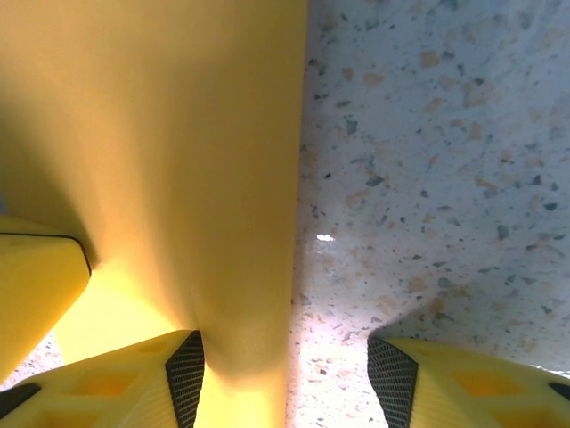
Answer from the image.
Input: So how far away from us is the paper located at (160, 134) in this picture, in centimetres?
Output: Depth: 7.5 cm.
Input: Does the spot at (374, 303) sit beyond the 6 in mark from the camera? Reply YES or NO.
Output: NO.
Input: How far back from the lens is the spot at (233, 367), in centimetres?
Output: 10.1 cm or so.
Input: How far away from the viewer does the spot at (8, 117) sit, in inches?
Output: Roughly 3.3 in.
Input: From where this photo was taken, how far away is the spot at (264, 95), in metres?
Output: About 0.065 m from the camera.
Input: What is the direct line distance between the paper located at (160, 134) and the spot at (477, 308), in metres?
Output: Close to 0.079 m.
